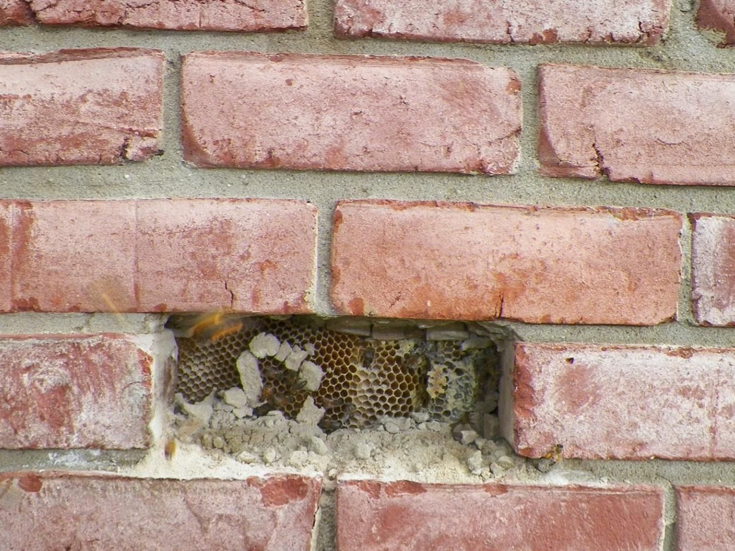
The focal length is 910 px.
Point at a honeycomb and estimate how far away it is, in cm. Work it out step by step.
Location: (345, 373)
Endpoints: (178, 359), (495, 382)
Span in pixels = sqrt((495 - 178)**2 + (382 - 359)**2) = 318 px
True span ~ 20.0 cm
Distance from the camera = focal length * true span / span in pixels = 910 * 20.0 / 318 = 57.2 cm
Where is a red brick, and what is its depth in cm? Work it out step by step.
Location: (505, 262)
Endpoints: (332, 255), (679, 269)
Span in pixels = sqrt((679 - 332)**2 + (269 - 255)**2) = 347 px
True span ~ 19.9 cm
Distance from the camera = focal length * true span / span in pixels = 910 * 19.9 / 347 = 52.2 cm
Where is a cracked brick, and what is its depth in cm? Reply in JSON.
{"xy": [143, 256], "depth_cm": 51.4}
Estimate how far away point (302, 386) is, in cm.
56.8
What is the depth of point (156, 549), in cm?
51.8
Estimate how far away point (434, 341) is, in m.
0.563
